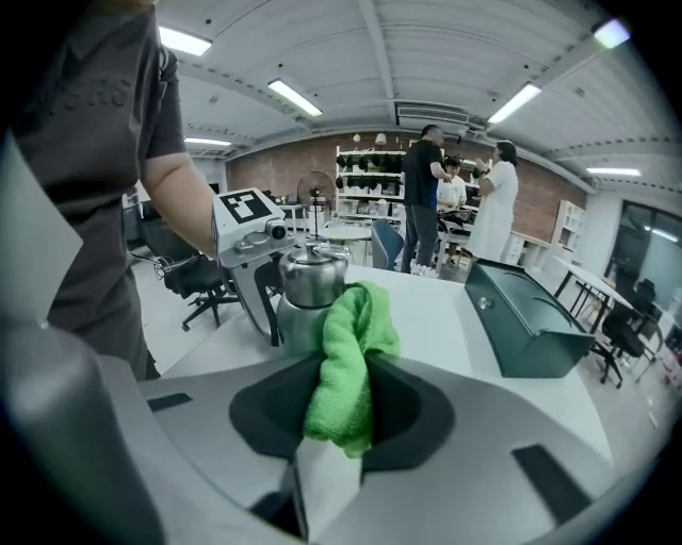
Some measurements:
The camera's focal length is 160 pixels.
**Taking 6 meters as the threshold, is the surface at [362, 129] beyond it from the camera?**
No.

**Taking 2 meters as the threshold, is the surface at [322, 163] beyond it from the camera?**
Yes.

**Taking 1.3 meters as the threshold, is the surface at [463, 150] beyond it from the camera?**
Yes.

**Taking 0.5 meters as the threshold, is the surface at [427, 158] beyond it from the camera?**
Yes.

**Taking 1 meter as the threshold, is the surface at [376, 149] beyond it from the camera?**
Yes.

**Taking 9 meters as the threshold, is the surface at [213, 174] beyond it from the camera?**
No.

